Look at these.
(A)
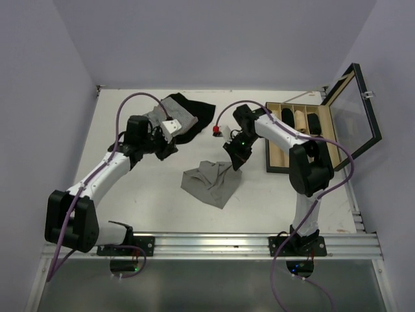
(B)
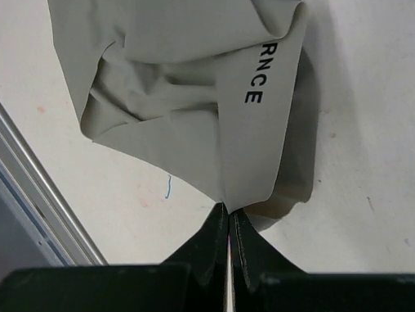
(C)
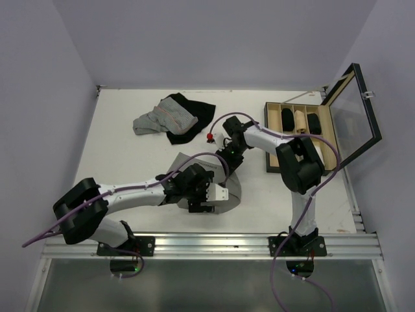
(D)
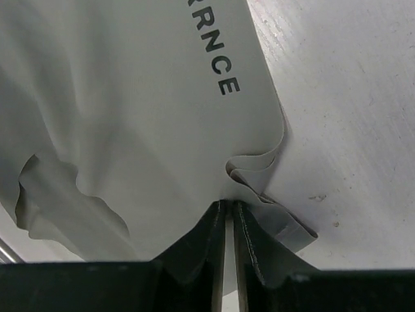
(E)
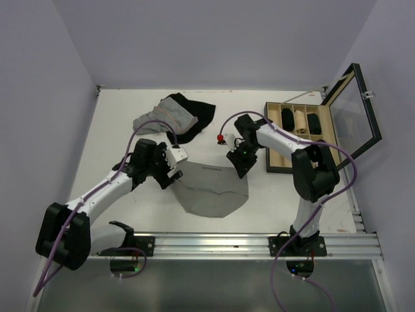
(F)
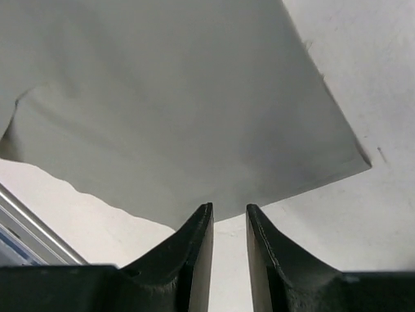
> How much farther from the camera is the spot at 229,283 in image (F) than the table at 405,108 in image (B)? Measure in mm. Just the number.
103
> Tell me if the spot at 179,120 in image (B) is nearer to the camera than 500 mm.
Yes
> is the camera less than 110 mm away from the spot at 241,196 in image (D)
No
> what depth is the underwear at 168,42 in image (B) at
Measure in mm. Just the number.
177
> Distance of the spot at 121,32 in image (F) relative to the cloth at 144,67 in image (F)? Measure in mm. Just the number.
19
